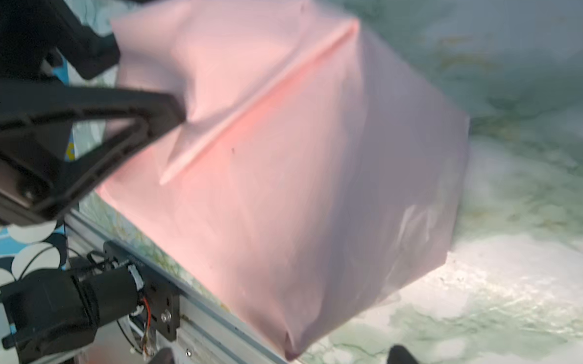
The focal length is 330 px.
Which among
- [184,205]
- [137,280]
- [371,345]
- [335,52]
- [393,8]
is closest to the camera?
[335,52]

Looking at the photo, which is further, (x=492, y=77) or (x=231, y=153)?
(x=492, y=77)

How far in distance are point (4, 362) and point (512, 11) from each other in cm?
48.9

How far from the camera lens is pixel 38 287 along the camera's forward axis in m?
0.352

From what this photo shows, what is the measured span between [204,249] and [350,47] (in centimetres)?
7.8

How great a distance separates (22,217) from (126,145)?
0.055 metres

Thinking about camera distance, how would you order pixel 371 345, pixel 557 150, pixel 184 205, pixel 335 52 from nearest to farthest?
pixel 335 52 < pixel 184 205 < pixel 557 150 < pixel 371 345

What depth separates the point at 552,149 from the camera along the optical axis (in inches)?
6.26

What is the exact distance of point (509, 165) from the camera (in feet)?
0.560

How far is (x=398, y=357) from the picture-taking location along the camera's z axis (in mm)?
88

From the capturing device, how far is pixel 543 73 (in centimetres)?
15.7

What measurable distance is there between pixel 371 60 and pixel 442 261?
13.0 centimetres

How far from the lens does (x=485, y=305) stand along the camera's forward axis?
0.187 m

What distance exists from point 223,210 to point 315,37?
5.6cm

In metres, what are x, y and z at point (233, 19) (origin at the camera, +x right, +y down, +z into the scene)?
(-0.018, -0.048, 0.102)

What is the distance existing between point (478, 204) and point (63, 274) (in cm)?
42.2

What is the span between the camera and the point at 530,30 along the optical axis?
0.517 feet

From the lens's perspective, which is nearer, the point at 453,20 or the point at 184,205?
the point at 184,205

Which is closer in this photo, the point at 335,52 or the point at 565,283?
the point at 335,52

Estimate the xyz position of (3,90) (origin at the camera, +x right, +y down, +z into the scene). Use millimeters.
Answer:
(-93, -28, 102)

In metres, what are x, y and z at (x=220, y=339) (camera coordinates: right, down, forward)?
(-0.077, 0.161, 0.357)

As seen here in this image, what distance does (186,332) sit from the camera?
0.400 m

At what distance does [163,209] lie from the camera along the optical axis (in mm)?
125
